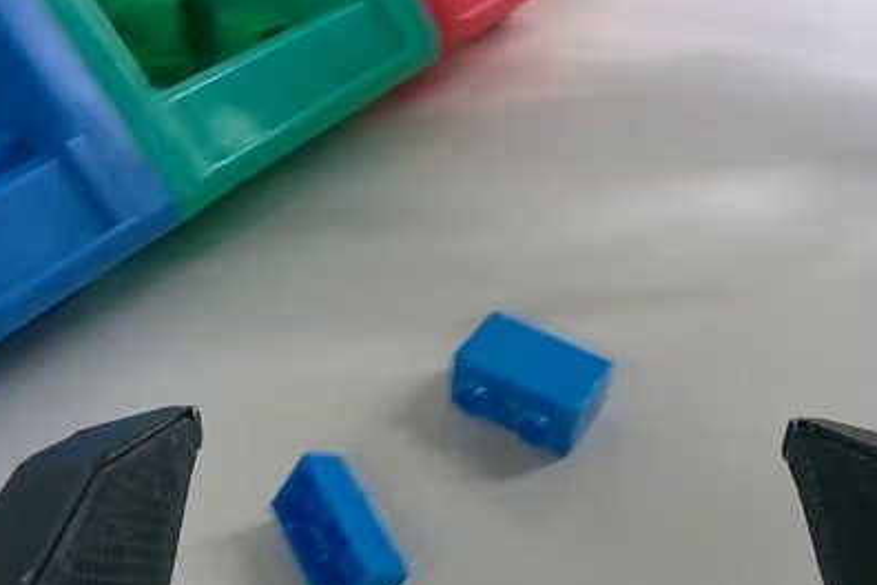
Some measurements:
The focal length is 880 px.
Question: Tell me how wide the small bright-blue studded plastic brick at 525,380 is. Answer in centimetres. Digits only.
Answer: 3.3

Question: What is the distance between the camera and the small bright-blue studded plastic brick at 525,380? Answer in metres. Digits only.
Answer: 0.194

